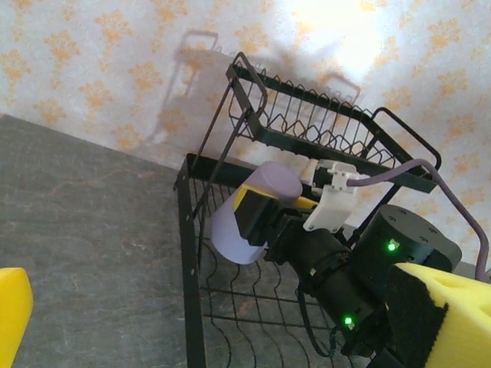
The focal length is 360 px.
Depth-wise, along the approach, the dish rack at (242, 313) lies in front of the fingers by 254 mm.
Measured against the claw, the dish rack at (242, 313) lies right.
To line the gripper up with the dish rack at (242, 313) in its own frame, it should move 43 mm to the right and 316 mm down.
